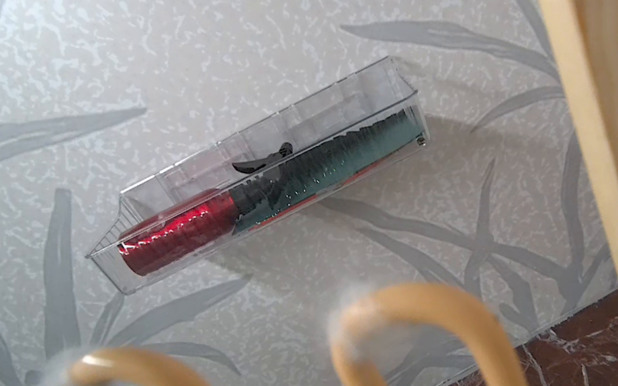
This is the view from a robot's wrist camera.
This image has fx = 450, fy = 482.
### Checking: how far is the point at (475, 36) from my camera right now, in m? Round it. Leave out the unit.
0.52

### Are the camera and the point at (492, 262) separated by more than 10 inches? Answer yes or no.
Yes

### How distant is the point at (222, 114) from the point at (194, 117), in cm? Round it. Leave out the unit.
3

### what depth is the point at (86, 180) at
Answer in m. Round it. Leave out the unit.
0.59

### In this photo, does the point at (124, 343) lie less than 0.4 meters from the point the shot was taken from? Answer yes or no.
No

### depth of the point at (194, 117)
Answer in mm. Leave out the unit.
563

